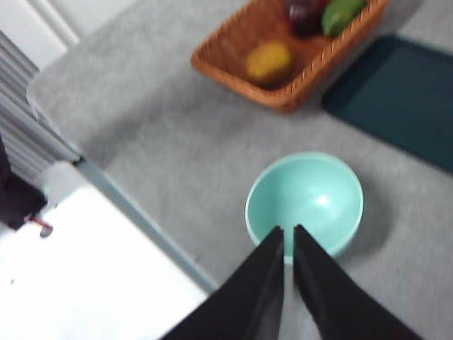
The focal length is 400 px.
Projected onto the approach axis, the distance from the fingertips to the yellowish fruit at [269, 61] comes to 0.435 m.
For alignment with the yellowish fruit at [269, 61], the direction of travel is left.
